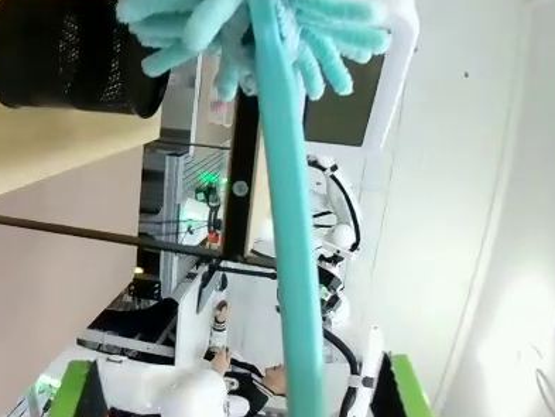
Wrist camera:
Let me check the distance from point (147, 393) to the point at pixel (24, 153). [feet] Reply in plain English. Between point (147, 393) and the point at pixel (24, 153), the distance is 2.4 ft.
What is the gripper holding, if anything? A teal stick with a fuzzy end
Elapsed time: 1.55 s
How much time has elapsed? The elapsed time is 1.55 s.
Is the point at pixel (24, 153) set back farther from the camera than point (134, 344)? no
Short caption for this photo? Fuzzy teal duster in a robotics lab
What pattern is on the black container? It has a fine mesh of small holes.
